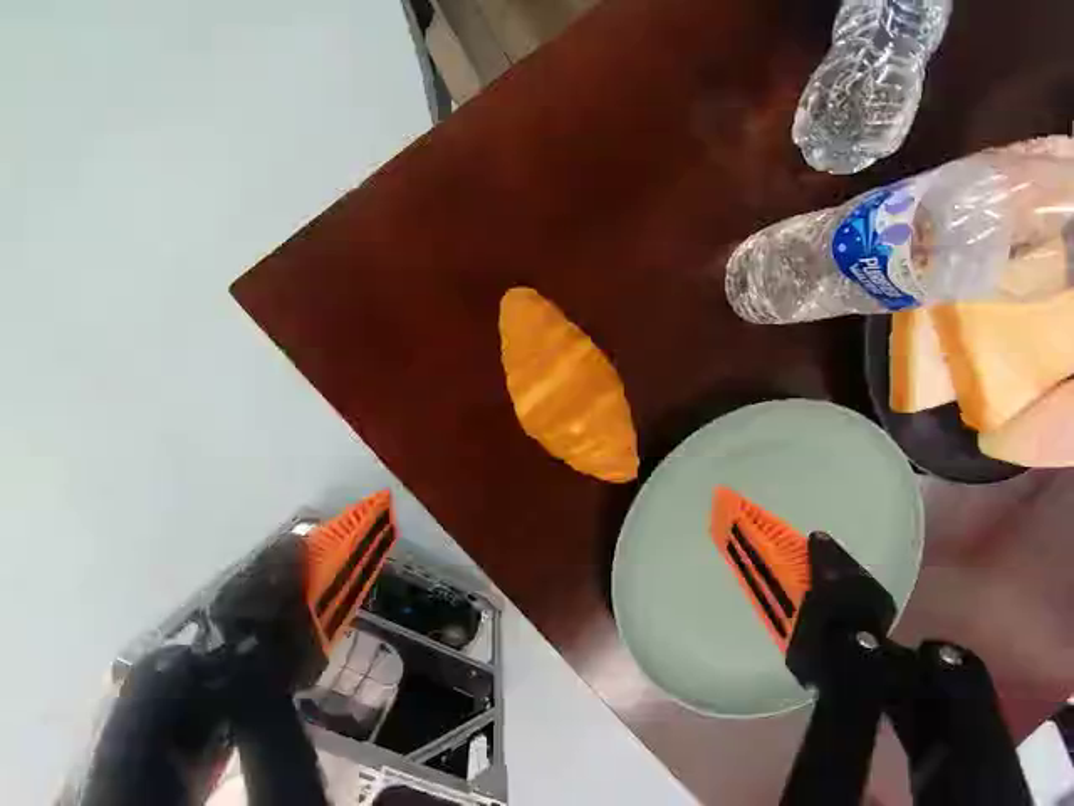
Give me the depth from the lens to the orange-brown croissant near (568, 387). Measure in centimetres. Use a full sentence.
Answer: The orange-brown croissant near (568, 387) has a depth from the camera of 23.6 centimetres.
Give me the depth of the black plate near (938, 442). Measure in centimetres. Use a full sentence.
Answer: The black plate near (938, 442) has a depth from the camera of 32.2 centimetres.
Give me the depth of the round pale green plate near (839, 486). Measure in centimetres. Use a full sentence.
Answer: The round pale green plate near (839, 486) has a depth from the camera of 31.5 centimetres.
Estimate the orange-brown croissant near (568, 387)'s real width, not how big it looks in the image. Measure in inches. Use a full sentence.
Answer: Measured across, the orange-brown croissant near (568, 387) comes to 2.6 inches.
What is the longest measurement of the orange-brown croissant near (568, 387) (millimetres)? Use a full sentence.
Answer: From one end to the other, the orange-brown croissant near (568, 387) is roughly 126 millimetres.
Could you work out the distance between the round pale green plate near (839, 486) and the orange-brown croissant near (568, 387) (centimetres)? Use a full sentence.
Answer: The estimated distance from the orange-brown croissant near (568, 387) to the round pale green plate near (839, 486) is 24.1 centimetres.
